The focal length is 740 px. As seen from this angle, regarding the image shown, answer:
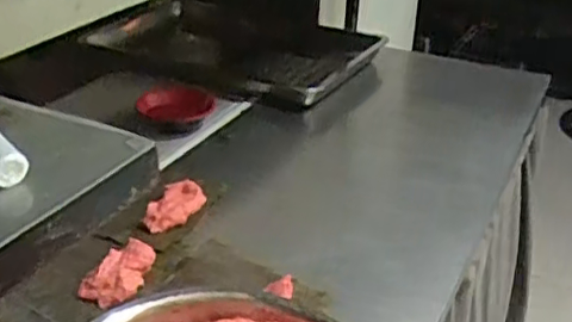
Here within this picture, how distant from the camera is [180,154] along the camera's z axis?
131.6cm

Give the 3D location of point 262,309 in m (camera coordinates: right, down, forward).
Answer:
(-0.022, 0.138, 0.685)

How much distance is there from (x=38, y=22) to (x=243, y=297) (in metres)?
0.481

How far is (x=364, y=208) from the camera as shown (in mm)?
1276

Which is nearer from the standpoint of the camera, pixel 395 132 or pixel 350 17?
pixel 395 132

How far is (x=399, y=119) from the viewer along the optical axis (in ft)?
3.983

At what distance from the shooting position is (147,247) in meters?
0.902

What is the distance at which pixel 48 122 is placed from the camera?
23.48 inches

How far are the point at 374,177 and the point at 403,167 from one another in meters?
0.063

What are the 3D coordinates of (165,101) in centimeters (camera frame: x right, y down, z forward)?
(-22.1, -10.8, 133.1)

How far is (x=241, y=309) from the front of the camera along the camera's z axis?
0.693m

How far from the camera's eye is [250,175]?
125.8 cm

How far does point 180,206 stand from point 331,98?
480 millimetres

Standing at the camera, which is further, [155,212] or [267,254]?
[267,254]

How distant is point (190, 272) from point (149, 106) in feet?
1.717

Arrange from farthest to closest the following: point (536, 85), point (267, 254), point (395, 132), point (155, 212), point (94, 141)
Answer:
point (536, 85) > point (267, 254) > point (395, 132) > point (155, 212) > point (94, 141)

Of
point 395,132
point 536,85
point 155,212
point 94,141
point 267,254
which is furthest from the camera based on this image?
point 536,85

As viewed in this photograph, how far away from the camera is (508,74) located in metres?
1.583

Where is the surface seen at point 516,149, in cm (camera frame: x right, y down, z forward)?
(44.4, -2.2, 144.6)

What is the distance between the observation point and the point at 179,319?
0.694 meters

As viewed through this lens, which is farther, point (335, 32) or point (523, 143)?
point (335, 32)

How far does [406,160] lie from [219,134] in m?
0.380

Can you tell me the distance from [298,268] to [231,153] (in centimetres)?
24.7
